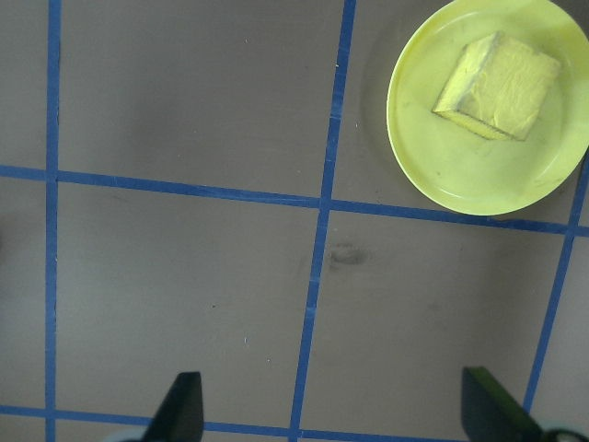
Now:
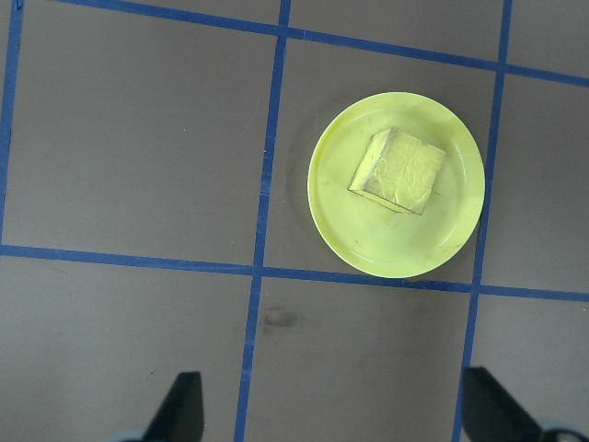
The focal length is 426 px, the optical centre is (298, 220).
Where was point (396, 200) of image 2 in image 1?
[495, 122]
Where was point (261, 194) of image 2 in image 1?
[332, 117]
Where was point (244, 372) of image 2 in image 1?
[308, 309]
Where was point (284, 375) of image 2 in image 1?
[351, 314]
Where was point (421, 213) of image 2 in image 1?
[524, 138]
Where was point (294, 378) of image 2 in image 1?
[361, 318]
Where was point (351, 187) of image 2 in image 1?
[436, 109]
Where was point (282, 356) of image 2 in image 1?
[349, 295]
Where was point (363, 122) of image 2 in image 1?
[456, 30]
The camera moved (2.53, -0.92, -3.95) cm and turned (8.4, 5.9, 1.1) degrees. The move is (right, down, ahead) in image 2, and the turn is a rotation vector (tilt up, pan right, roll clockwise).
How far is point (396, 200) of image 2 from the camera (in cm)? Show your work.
Match in image 1: (495, 122)
Lens distortion: small
With the camera's turn undone = (495, 122) rotated by (-8.4, -5.9, -1.1) degrees = (439, 186)
Shift in x = 439 − 396 = 43 px
Pixels from centre = 439 − 298 = 141 px
Depth = (focal length × move right − pixels from centre × move ahead) / shift = (426 × 2.53 − 141 × (-3.95)) / 43 = (1077.78 − (-556.95)) / 43 = 1634.73 / 43 = 38.0 cm
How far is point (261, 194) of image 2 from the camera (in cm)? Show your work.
Match in image 1: (332, 117)
Lens distortion: small
With the camera's turn undone = (332, 117) rotated by (-8.4, -5.9, -1.1) degrees = (286, 181)
Shift in x = 286 − 261 = 25 px
Pixels from centre = 286 − 298 = -12 px
Depth = (focal length × move right − pixels from centre × move ahead) / shift = (426 × 2.53 − (-12) × (-3.95)) / 25 = (1077.78 − 47.4) / 25 = 1030.38 / 25 = 41.2 cm
